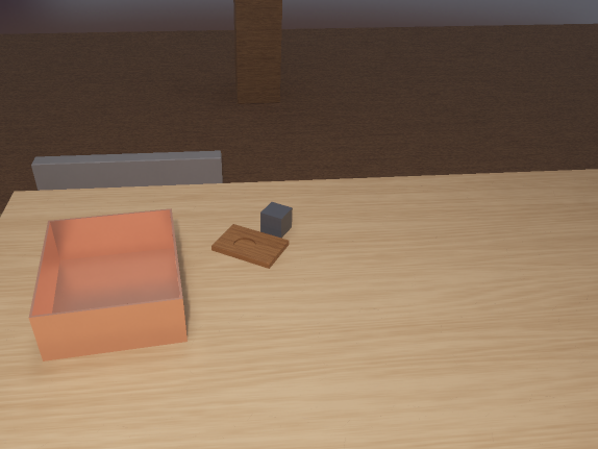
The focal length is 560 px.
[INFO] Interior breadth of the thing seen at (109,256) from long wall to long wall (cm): 16.5 cm
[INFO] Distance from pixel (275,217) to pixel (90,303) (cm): 29.6 cm
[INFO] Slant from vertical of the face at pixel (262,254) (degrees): 89 degrees
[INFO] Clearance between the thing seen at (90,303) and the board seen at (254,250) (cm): 5.2 cm
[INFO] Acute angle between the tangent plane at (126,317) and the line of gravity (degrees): 0 degrees
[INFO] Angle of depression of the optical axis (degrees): 34 degrees
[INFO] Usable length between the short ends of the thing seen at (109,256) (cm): 19.4 cm
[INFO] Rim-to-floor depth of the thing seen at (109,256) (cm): 6.7 cm
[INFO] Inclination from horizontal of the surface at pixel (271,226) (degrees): 90 degrees
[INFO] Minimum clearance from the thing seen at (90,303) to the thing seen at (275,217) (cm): 13.4 cm
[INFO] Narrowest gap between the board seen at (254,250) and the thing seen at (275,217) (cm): 0.9 cm
